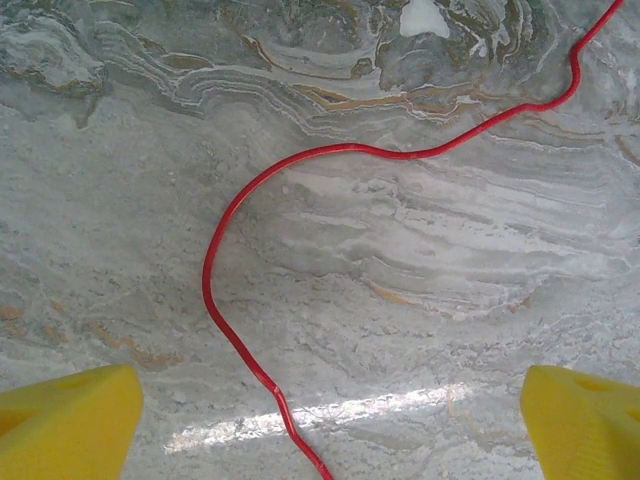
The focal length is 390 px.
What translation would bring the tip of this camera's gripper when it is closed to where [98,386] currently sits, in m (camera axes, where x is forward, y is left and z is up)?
(-0.014, 0.047, 0.005)

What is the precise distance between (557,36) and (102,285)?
21.0 centimetres

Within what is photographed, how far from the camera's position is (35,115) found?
13.0cm

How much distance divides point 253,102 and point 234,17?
0.031 metres

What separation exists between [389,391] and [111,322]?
0.357 feet

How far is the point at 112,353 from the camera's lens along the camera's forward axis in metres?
0.137

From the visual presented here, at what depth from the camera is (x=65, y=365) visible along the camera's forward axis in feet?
0.441

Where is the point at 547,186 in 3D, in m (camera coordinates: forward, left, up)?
(0.171, -0.098, 0.024)

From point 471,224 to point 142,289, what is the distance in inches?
5.16

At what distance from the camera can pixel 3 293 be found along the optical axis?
130 mm

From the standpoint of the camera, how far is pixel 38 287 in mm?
132

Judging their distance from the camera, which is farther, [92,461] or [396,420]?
[396,420]

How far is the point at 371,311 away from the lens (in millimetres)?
157

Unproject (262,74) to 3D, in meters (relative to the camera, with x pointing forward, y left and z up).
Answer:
(0.145, 0.023, 0.061)

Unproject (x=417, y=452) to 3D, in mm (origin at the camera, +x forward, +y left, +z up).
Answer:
(163, -39, -89)

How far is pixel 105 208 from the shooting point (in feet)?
0.444

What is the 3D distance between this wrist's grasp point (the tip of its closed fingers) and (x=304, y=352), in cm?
6.0

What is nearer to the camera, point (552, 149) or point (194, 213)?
point (194, 213)

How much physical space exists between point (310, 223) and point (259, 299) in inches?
1.36

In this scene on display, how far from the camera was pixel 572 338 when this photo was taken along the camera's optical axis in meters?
0.177

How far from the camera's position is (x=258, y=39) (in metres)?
0.144

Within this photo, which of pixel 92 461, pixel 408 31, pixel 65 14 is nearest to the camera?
pixel 92 461

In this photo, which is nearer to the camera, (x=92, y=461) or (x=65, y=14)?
(x=92, y=461)

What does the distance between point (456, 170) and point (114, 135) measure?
13.0 cm

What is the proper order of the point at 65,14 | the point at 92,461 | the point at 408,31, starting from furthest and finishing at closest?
the point at 408,31 > the point at 65,14 > the point at 92,461

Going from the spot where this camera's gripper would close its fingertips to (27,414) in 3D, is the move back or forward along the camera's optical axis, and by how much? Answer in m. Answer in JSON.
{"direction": "back", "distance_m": 0.023}

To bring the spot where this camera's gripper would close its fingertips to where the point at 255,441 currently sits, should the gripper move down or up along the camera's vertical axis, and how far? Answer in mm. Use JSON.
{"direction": "down", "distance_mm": 42}
